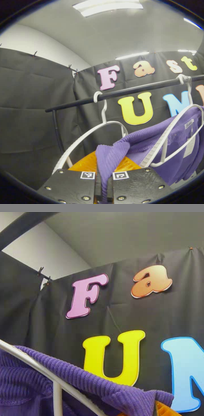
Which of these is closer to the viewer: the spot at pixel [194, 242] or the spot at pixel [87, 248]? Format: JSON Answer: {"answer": "spot at pixel [194, 242]"}
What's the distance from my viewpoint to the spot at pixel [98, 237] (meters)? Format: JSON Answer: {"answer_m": 2.22}
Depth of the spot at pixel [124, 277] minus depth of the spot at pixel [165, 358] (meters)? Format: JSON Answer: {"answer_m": 0.42}
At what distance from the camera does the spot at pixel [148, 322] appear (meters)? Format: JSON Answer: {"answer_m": 0.69}
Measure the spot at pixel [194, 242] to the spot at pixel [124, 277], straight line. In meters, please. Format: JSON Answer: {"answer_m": 1.69}
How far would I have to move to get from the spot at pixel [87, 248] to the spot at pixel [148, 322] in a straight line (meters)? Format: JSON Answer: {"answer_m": 2.19}
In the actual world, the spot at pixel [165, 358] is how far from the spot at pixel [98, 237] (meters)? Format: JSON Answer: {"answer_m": 2.22}
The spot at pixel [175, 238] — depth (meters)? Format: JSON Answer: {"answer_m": 1.93}
